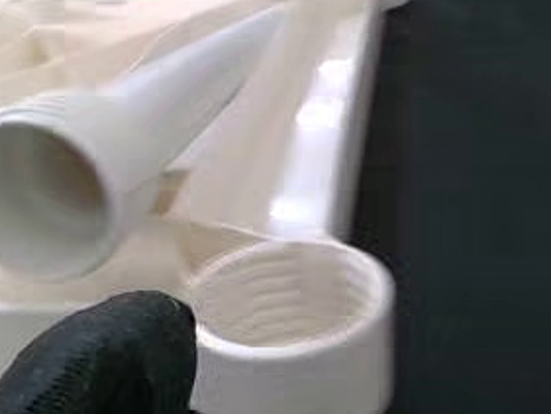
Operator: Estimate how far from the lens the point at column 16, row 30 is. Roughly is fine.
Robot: 23 inches
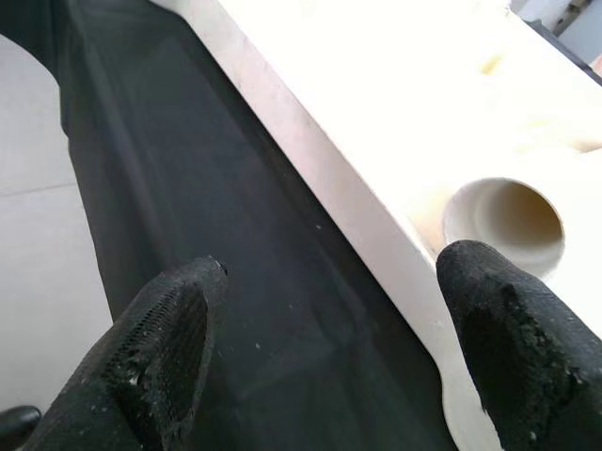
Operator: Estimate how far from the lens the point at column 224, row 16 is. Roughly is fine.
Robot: 9 inches
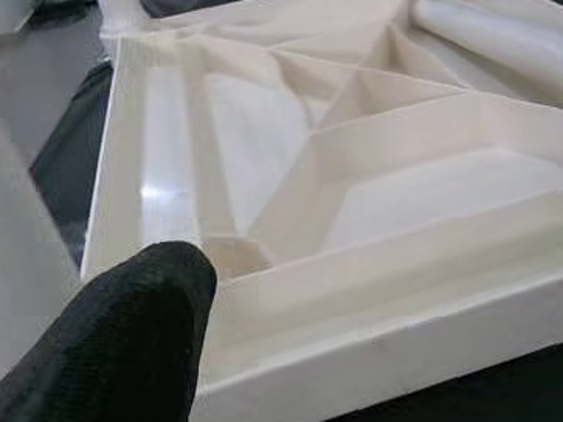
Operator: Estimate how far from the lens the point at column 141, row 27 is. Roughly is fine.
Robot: 25 inches
